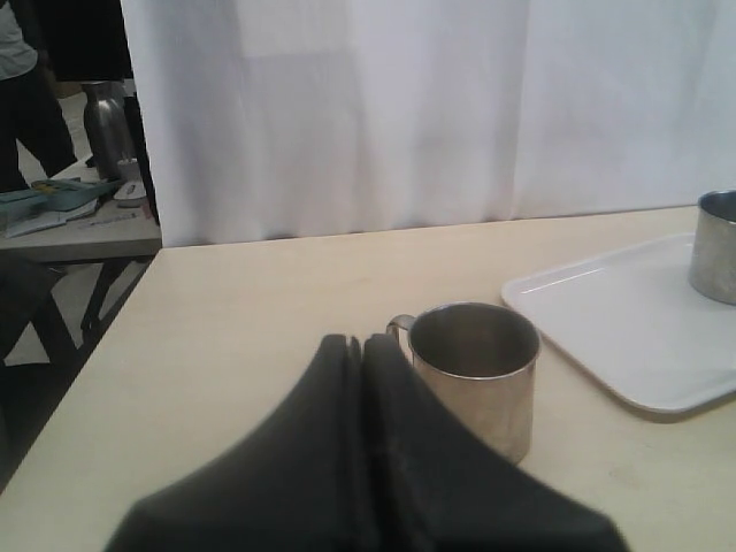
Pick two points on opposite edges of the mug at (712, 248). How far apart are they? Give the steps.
Physical span ≈ 9.6 cm
Edge pixels: (712, 192), (712, 298)
Apparent span = 298 - 192 = 106 px
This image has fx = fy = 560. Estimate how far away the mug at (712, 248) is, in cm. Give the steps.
Depth = focal length × physical span / apparent span = 560 × 9.6 / 106 = 50.7 cm
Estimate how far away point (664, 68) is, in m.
0.60
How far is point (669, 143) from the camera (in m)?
0.64
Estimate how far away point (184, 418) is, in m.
0.42
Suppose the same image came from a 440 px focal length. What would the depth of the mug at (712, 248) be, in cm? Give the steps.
Depth = focal length × physical span / apparent span = 440 × 9.6 / 106 = 39.8 cm
